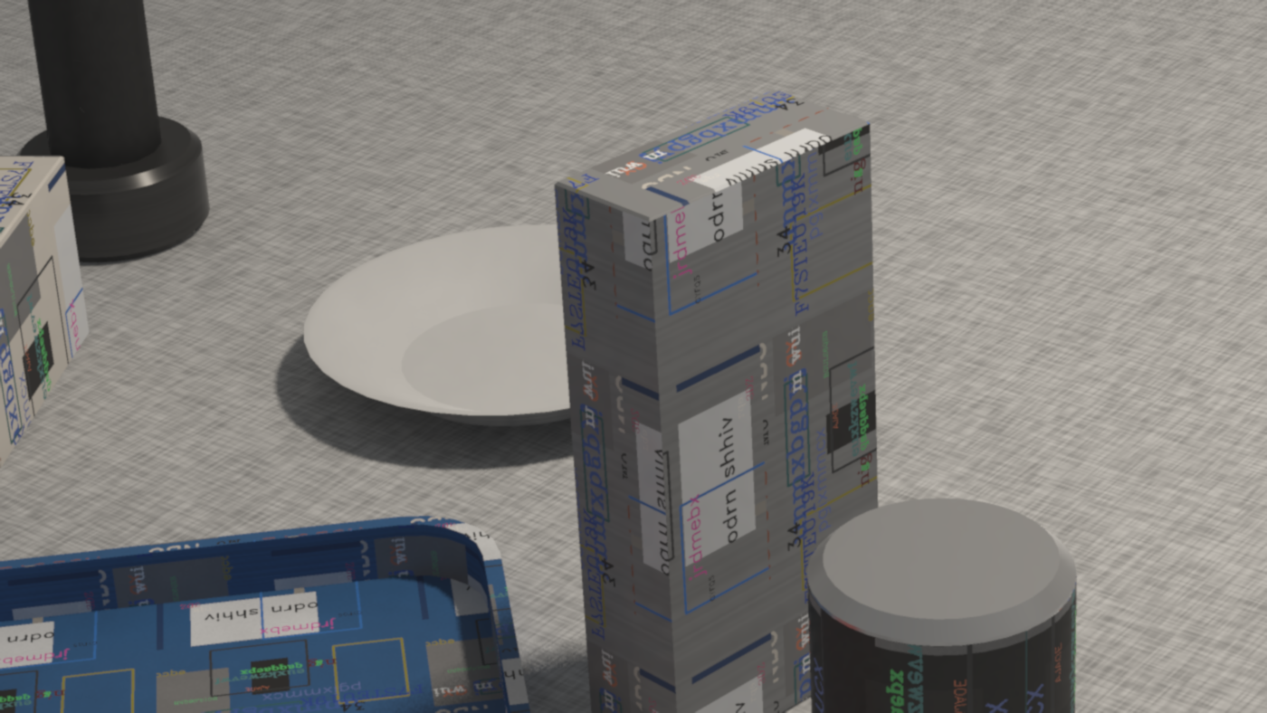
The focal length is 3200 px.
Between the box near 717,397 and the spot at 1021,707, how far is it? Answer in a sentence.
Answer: My estimate is 150 millimetres.
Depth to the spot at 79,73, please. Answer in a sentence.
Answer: The depth is 1231 millimetres.
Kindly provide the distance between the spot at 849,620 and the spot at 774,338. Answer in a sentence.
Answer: That's roughly 142 millimetres.
